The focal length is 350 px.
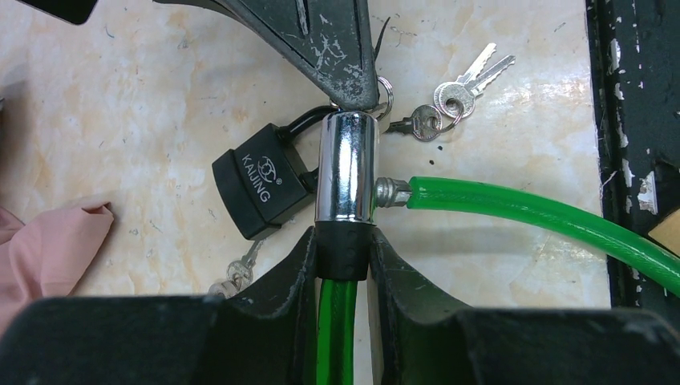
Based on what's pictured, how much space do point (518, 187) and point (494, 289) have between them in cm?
5.2

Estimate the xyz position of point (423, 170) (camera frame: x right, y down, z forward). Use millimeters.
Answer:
(43, -12, 190)

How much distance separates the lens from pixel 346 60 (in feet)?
0.418

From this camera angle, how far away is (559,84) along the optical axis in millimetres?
168

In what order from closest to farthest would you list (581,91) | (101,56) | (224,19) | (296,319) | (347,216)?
(296,319) → (347,216) → (581,91) → (224,19) → (101,56)

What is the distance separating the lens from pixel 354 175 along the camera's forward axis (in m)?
0.120

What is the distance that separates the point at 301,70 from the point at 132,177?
0.222 meters

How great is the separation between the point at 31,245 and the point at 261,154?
22.9 centimetres

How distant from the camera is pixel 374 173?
4.89 inches

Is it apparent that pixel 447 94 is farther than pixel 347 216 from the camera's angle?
Yes

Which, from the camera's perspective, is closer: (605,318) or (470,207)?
(605,318)

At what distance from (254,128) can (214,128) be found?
36 mm

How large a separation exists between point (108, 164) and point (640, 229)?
1.196 ft

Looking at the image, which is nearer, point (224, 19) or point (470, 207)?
point (470, 207)

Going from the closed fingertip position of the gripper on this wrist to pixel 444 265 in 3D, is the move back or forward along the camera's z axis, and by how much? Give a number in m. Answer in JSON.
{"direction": "forward", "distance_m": 0.031}

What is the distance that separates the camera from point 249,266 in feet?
0.740

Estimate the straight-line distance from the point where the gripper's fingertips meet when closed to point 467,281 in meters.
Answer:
0.072

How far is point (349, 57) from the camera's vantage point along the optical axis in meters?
0.127

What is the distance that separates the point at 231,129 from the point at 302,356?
0.644ft

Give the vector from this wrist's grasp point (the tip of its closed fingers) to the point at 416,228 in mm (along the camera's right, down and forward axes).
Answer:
(38, 0, 39)

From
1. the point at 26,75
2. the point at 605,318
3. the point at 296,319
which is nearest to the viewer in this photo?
the point at 605,318

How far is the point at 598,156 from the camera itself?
15.9 cm

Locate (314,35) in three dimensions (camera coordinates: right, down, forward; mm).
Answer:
(-11, -58, 127)

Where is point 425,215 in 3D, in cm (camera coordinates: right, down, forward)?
(4.3, 1.2, 18.7)

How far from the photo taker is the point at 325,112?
0.668 feet

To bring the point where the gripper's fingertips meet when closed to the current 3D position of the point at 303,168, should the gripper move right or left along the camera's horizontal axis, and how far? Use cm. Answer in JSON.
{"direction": "left", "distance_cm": 2.6}

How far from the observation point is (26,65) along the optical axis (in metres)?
0.365
